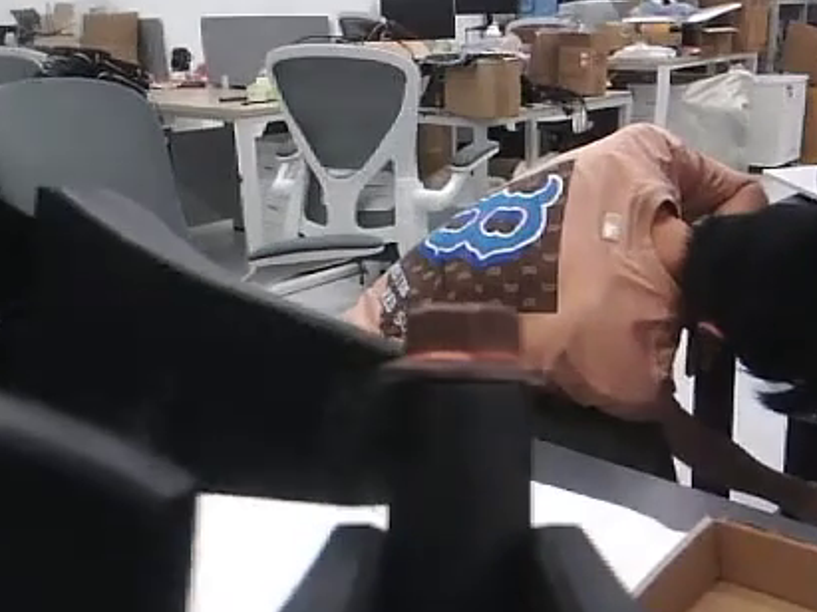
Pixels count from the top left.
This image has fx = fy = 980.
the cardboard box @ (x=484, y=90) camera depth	137.5 inches
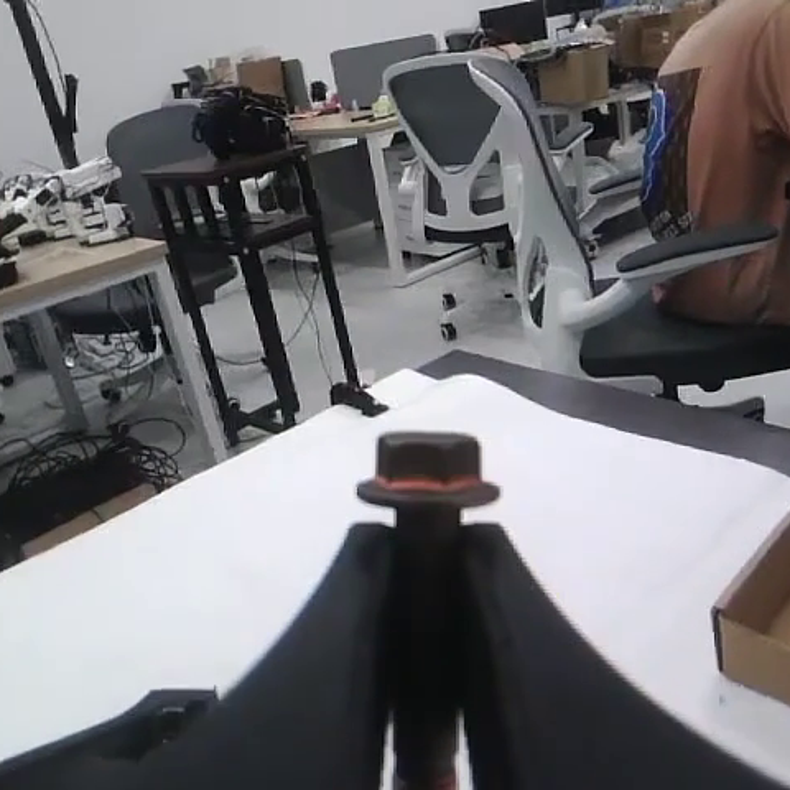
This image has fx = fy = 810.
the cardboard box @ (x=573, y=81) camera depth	129.3 inches
